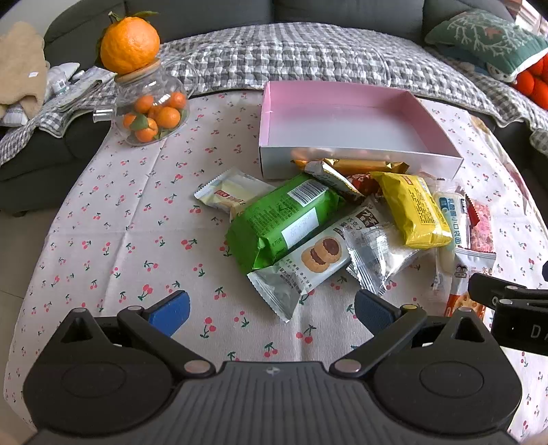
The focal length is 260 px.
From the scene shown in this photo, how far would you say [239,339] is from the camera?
192mm

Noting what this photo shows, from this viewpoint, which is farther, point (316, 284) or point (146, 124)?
point (146, 124)

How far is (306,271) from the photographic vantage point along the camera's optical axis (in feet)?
0.636

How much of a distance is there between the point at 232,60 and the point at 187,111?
0.453 feet

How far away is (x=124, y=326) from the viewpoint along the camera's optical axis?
0.255 ft

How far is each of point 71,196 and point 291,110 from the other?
0.393m

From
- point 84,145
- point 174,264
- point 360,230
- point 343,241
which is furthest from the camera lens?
point 84,145

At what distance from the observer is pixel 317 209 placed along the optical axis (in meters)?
0.219

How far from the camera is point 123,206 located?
0.961 feet

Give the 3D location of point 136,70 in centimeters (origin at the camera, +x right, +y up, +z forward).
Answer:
(-20.8, 24.9, 29.2)

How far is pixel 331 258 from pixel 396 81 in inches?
16.72

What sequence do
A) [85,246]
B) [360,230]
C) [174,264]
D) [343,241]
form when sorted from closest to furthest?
1. [360,230]
2. [343,241]
3. [174,264]
4. [85,246]

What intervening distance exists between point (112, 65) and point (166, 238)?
0.930ft

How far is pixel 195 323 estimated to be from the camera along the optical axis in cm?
20.2

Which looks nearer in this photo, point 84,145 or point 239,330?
point 239,330

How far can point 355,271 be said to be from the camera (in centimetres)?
19.5

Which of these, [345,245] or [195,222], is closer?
[345,245]

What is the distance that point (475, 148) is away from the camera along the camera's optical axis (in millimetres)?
323

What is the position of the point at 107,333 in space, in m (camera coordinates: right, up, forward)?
(-0.065, -0.040, 0.080)

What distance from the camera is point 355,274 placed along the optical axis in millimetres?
196

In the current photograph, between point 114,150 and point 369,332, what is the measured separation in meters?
0.464

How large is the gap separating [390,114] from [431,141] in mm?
101

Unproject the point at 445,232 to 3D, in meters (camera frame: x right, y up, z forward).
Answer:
(0.146, 0.000, 0.178)
